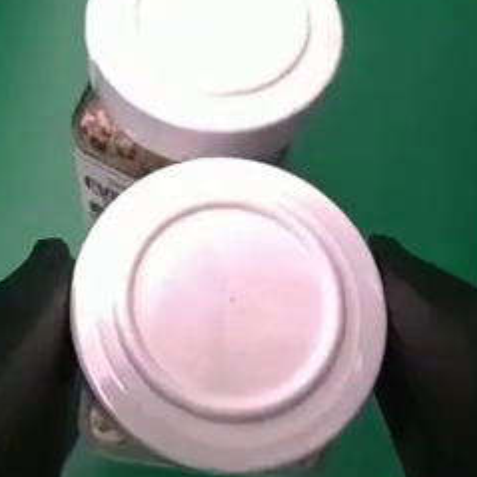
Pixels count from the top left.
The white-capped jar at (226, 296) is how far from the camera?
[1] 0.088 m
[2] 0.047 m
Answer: [1] 0.088 m
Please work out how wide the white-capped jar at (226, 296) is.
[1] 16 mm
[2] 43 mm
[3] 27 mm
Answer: [2] 43 mm
